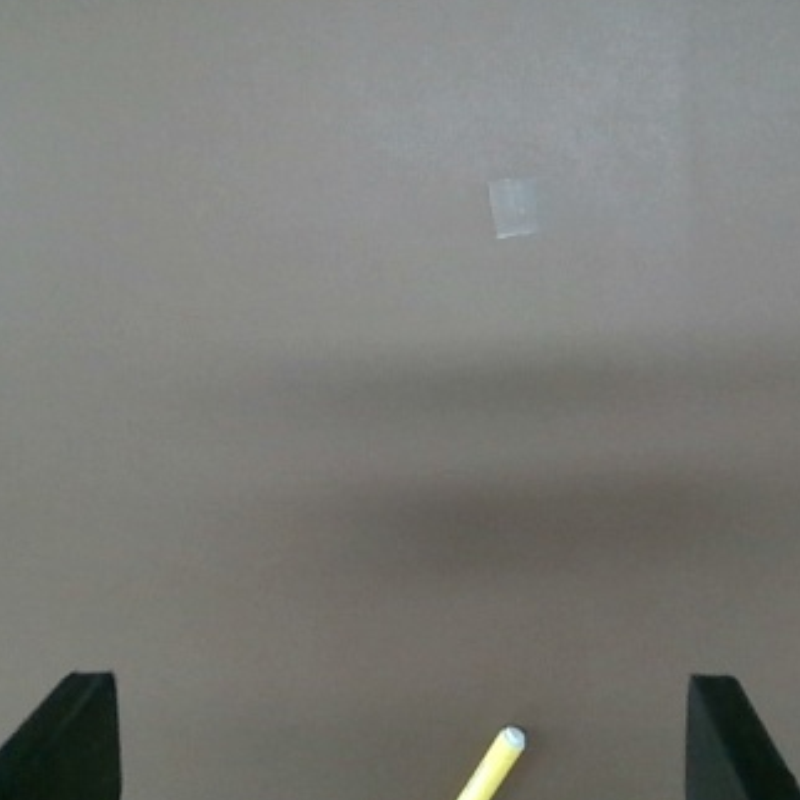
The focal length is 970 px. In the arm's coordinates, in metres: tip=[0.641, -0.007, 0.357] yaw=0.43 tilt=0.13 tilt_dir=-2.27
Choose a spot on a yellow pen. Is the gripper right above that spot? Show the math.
Yellow pen: at (503, 754)
Going straight down, the gripper lands at: (524, 350)
Offset right in the image ≈ -0.015 m
Offset up in the image ≈ -0.229 m
Image right, in the arm's axes = (cos(yaw), sin(yaw)) = (cos(0.43), sin(0.43)) = (0.909, 0.417)
Image up, in the arm's axes = (-sin(yaw), cos(yaw)) = (-0.417, 0.909)
Move = offset right * image right + offset up * image up = -0.015 * (0.909, 0.417) + (-0.229) * (-0.417, 0.909) = (0.082, -0.214) m
Target = tip + move = (0.641, -0.007) + (0.082, -0.214) = (0.723, -0.221) m
Length of the move = sqrt(0.082^2 + (-0.214)^2) = 0.229 m
Lined up (within 0.02 m)? 0.229 >= 0.02, so no
